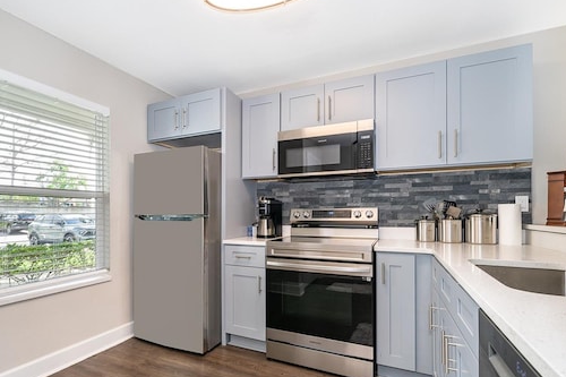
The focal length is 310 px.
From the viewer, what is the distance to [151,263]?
261 centimetres

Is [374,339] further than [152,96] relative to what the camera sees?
No

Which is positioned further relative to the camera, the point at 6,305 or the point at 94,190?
the point at 94,190

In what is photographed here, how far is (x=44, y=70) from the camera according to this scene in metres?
2.16

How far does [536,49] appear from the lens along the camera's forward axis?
8.33 feet

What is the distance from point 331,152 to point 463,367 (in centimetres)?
176

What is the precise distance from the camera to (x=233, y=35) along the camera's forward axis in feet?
7.69

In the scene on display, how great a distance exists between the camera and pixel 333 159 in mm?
2617

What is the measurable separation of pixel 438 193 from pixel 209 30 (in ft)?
7.19

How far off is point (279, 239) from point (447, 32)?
2039 mm

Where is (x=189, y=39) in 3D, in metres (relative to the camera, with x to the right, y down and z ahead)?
(-0.73, -1.13, 2.36)

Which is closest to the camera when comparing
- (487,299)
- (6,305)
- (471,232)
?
(487,299)

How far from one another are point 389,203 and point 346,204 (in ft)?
1.19

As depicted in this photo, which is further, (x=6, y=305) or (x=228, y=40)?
(x=228, y=40)

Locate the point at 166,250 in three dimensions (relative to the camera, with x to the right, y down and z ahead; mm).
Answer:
(-1028, 549, 2571)

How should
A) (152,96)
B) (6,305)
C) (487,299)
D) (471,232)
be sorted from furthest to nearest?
(152,96), (471,232), (6,305), (487,299)

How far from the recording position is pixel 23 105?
6.65 feet

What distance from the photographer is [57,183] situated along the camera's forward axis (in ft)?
7.32

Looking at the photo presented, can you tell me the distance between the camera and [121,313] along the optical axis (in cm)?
264

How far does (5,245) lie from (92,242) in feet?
2.20

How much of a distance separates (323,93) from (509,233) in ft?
5.69

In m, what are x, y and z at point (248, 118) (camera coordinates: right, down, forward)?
(-0.35, -0.67, 3.00)

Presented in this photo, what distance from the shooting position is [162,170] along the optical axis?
2624mm
